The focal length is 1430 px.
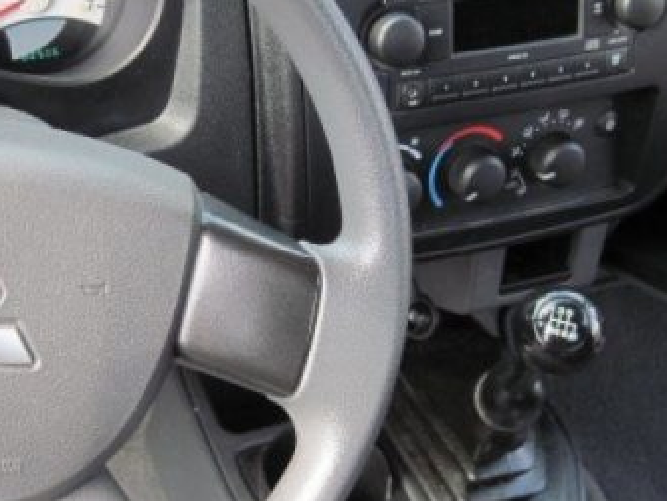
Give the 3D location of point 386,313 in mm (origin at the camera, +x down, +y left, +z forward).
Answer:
(39, -32, 876)

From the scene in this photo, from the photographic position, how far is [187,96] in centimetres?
113

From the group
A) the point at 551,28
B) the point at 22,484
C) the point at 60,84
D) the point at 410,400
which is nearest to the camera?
the point at 22,484

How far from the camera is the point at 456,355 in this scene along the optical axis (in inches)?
63.7

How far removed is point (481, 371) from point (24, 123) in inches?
33.4

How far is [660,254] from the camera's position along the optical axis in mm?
1597

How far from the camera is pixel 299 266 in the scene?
87 cm

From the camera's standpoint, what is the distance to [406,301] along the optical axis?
0.89 meters

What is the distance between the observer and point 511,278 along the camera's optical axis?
1.51m

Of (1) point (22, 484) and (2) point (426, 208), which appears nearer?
(1) point (22, 484)

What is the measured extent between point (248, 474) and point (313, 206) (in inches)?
13.5

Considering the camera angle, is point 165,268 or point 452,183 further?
point 452,183

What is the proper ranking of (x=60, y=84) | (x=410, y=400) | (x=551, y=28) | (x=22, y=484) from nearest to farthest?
(x=22, y=484)
(x=60, y=84)
(x=551, y=28)
(x=410, y=400)

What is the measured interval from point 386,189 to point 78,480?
0.25 metres

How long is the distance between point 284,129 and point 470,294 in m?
0.39

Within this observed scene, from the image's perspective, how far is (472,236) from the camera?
1.35 metres

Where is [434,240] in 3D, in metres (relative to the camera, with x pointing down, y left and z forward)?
(-0.01, -0.09, 1.33)

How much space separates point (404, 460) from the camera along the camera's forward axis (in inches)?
58.8

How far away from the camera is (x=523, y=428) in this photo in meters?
1.48

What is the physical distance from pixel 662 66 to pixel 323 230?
14.0 inches

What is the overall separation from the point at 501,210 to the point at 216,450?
0.36 m

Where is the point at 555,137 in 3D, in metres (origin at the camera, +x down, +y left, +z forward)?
(-0.10, -0.20, 1.34)

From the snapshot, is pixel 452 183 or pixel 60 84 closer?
pixel 60 84
